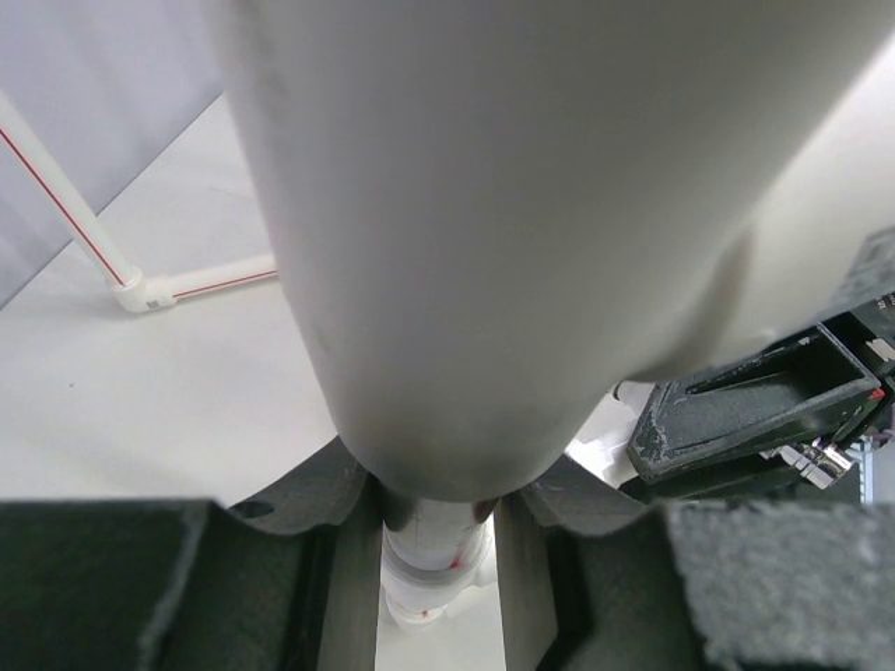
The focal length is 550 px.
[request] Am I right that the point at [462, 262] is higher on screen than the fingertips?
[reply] yes
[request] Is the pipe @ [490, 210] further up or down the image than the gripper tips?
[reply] up
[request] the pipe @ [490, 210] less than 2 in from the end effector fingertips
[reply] no
